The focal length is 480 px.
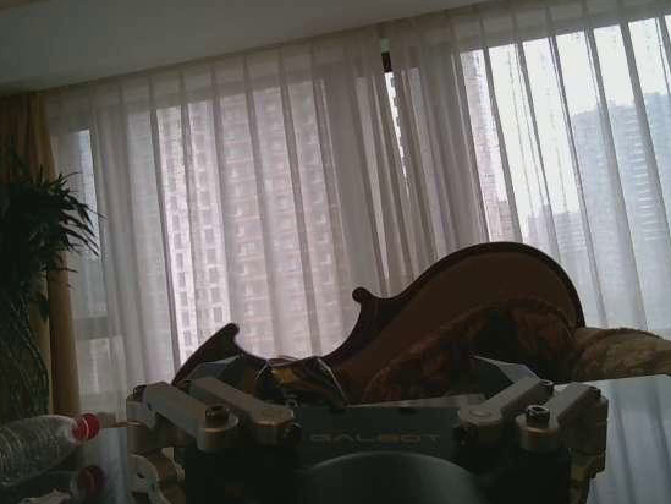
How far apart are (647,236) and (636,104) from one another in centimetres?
66.3

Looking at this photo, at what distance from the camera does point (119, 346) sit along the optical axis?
2613 mm

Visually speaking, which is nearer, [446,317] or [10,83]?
[446,317]

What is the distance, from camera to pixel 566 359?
1443 millimetres

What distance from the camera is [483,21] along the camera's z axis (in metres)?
2.517

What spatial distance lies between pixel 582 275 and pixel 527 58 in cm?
115.1

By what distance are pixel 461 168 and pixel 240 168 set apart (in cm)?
117.4

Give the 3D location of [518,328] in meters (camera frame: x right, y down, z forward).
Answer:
(0.577, 0.240, 1.499)

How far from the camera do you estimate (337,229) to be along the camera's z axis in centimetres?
250.3

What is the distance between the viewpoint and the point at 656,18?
2.393 metres

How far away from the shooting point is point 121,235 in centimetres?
266.5

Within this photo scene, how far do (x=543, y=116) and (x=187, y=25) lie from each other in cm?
178.4

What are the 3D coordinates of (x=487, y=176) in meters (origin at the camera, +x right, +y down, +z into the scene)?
(0.775, -0.386, 2.445)

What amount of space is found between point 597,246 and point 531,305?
104.4 cm

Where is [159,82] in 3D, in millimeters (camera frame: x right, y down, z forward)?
(-998, -963, 2707)

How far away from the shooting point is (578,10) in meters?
2.448

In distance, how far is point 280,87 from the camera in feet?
8.564

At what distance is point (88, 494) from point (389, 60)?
256.6 centimetres

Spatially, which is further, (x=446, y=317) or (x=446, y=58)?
(x=446, y=58)

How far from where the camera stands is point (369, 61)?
256.2cm
